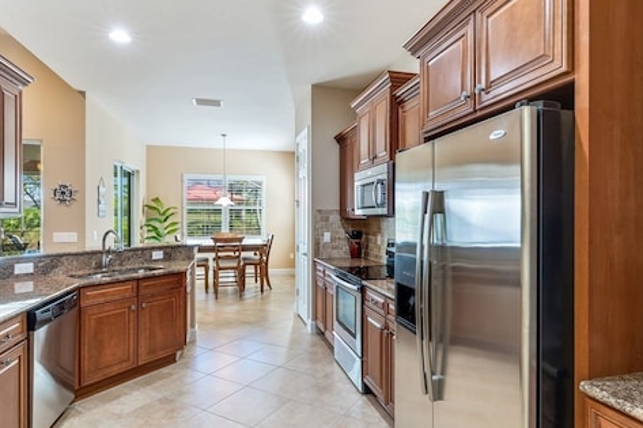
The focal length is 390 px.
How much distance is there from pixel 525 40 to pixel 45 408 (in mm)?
3197

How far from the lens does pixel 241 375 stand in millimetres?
3435

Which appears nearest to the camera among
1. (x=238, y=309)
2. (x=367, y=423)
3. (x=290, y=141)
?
(x=367, y=423)

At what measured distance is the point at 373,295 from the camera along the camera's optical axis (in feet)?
9.13

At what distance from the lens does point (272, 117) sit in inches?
243

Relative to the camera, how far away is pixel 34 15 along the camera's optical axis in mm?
2990

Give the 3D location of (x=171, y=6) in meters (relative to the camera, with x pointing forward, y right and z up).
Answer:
(2.84, -1.09, 1.52)

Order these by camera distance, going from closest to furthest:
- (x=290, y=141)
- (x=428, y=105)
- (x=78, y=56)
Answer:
(x=428, y=105), (x=78, y=56), (x=290, y=141)

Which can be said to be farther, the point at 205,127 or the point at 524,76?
the point at 205,127

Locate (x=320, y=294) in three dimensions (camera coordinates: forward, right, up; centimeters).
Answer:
(437, -1, -90)

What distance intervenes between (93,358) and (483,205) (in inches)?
117

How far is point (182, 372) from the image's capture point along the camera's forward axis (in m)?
3.49

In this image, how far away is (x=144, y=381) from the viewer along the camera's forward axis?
10.9 ft

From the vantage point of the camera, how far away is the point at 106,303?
3032 mm

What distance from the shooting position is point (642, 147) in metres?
1.30

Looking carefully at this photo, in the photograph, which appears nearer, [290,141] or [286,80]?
[286,80]

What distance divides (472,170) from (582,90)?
0.43 m

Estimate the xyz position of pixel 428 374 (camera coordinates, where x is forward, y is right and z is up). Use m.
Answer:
(1.70, 0.47, -0.70)

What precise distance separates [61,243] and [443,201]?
195 inches

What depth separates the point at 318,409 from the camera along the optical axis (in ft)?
9.24

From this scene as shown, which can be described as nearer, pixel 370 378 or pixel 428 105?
pixel 428 105

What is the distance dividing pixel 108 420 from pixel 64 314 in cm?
78

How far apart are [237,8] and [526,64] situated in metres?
2.19
